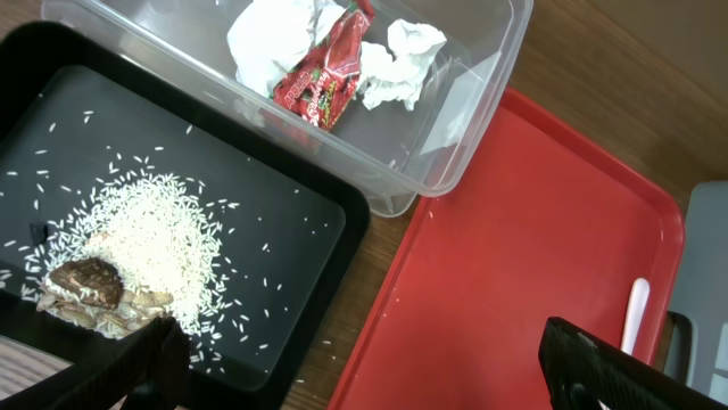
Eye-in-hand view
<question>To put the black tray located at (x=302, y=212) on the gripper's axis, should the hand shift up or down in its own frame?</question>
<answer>To aim directly at the black tray located at (x=302, y=212), the end effector must shift, in its own frame, down.</answer>
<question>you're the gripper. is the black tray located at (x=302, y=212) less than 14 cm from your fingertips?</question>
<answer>No.</answer>
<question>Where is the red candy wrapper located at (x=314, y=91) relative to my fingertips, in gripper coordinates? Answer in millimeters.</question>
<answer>You'd move 41 mm left, 24 mm up and 238 mm forward.</answer>
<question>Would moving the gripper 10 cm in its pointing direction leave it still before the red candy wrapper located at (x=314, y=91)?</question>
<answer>Yes.</answer>
